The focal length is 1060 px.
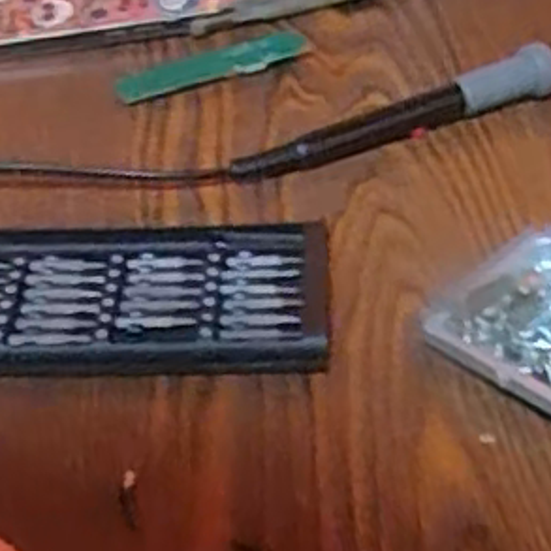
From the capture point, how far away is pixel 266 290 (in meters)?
0.359

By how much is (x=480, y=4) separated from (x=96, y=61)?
18.6cm

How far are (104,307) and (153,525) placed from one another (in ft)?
0.248

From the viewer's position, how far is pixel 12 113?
1.663 feet

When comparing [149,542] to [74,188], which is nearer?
[149,542]

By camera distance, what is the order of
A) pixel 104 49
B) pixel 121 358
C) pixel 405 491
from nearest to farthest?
pixel 405 491 → pixel 121 358 → pixel 104 49

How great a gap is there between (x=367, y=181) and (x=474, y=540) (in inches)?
6.09

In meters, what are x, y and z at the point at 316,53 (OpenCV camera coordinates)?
(0.018, -0.099, 0.464)

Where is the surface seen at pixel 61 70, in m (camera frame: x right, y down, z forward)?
(-0.101, -0.096, 0.490)

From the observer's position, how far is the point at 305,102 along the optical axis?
0.447 m

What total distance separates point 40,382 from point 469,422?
141 mm

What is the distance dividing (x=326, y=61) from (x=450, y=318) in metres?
0.161

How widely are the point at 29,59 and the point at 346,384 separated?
0.790 feet

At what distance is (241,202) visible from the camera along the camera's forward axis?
414 millimetres

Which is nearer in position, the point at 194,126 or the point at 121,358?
the point at 121,358

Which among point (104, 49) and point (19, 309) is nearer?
point (19, 309)

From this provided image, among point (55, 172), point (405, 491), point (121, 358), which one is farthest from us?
point (55, 172)

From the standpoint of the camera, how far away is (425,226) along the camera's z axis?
39.7cm

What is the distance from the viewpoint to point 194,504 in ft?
1.057

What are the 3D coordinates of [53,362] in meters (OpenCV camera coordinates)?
(-0.073, 0.028, 0.357)

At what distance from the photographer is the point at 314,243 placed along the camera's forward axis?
375 mm

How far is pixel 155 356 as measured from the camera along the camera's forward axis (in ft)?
1.155

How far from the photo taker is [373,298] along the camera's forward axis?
14.55 inches
